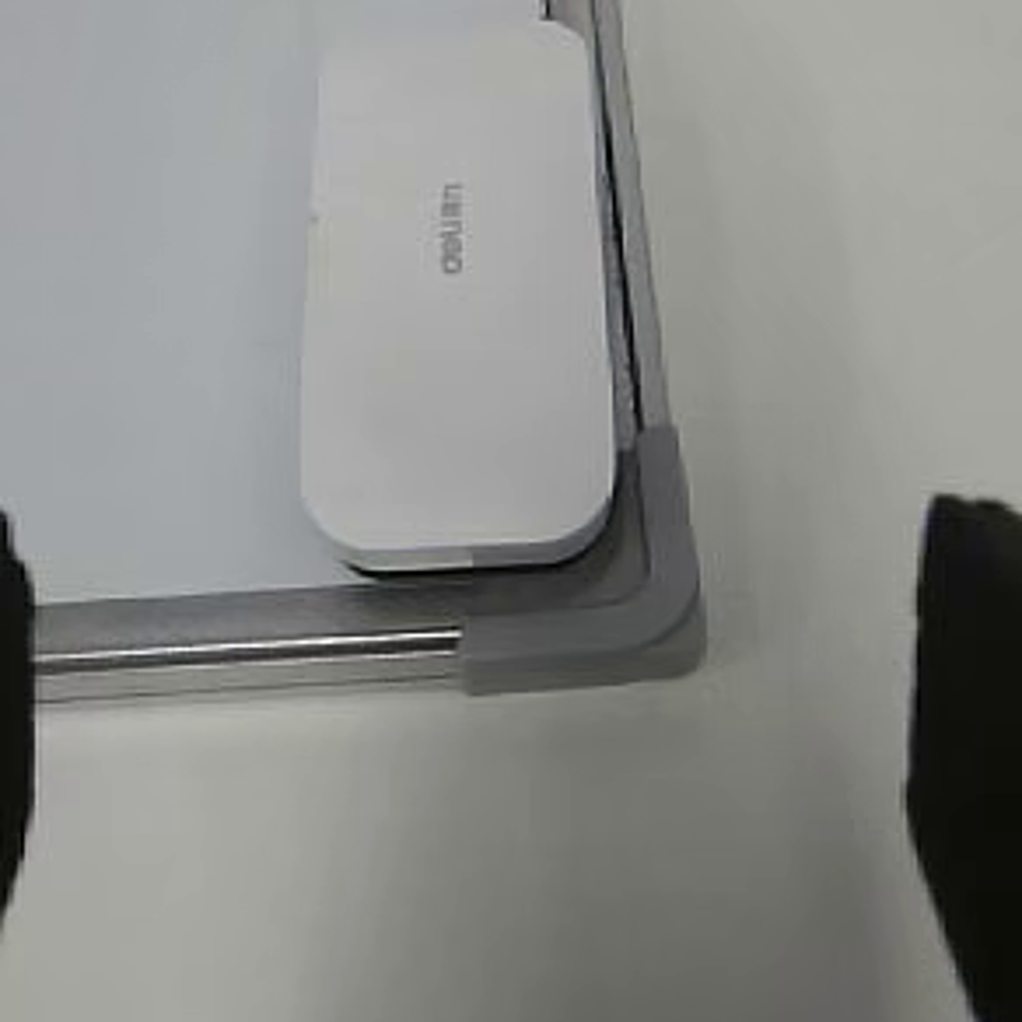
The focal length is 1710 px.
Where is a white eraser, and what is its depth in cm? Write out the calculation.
Position in the image: (453, 330)
Opposite edges: (308, 303), (602, 290)
Apparent size = √((602 - 308)² + (303 - 290)²) = 294 px
Real size ≈ 6.0 cm
Depth = focal length × real size / apparent size = 1710 × 6.0 / 294 = 34.9 cm
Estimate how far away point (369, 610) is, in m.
0.332
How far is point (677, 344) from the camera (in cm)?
37.4
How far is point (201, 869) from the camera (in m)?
0.318
